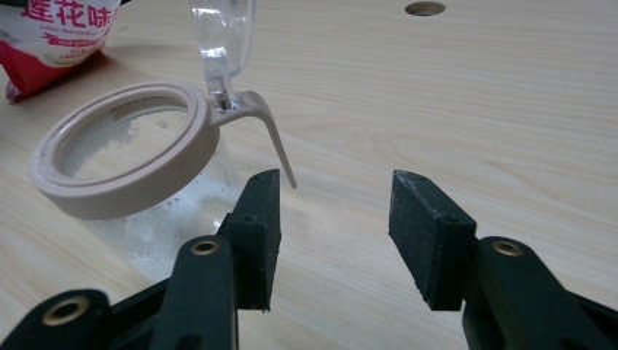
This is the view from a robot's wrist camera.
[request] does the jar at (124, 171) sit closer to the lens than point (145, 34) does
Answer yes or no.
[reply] Yes.
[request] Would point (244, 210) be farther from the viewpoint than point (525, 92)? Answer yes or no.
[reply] No.
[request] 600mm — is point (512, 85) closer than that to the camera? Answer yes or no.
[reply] Yes.
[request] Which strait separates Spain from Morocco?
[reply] The Strait of Gibraltar
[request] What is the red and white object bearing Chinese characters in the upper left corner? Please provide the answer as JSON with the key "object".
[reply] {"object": "packet"}
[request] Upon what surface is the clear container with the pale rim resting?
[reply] The container is resting on a light wood-grain tabletop.
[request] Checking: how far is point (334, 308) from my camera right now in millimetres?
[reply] 167mm.
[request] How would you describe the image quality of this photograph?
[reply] The image is somewhat soft and grainy, with rather dim lighting.
